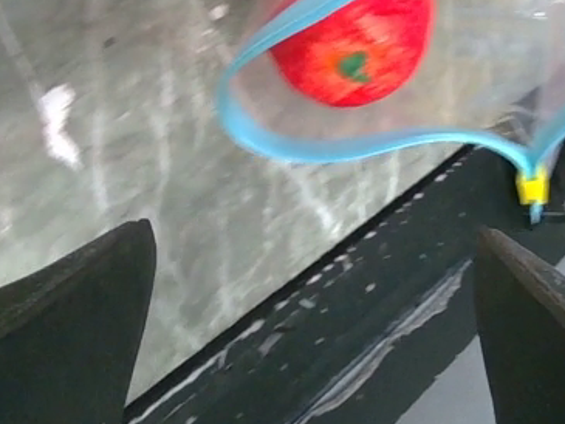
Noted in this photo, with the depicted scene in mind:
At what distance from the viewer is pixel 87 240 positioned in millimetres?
276

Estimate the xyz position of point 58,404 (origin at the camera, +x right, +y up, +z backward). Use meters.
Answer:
(-0.033, -0.028, -0.104)

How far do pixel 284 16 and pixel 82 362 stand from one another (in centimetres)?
11.8

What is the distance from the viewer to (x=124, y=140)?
0.277m

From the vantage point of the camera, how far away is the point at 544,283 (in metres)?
0.103

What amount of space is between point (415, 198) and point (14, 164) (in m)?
0.216

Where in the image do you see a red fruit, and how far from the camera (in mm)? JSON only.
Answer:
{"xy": [358, 33], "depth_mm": 223}

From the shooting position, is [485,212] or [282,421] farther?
[485,212]

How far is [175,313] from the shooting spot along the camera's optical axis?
30.6 centimetres

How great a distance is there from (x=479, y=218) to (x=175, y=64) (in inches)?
8.86

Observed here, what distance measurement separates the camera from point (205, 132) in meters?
0.297

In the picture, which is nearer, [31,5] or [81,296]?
[81,296]

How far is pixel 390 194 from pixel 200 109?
127 mm

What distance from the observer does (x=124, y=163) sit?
0.279 metres

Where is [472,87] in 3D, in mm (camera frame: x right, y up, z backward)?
(116, 76, -395)

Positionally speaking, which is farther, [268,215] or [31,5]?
[268,215]

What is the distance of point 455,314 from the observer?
1.356 feet

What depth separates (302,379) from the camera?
352 mm

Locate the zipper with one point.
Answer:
[308,153]
